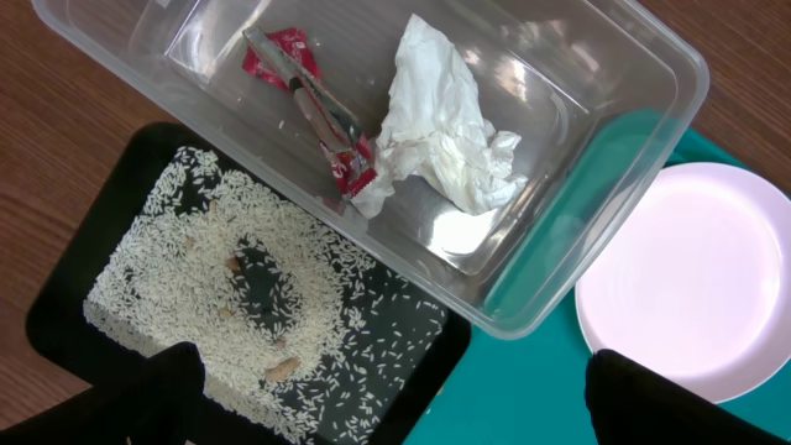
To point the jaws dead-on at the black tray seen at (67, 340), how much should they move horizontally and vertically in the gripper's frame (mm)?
left by 246 mm and down by 137 mm
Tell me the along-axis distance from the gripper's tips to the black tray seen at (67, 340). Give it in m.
0.157 m
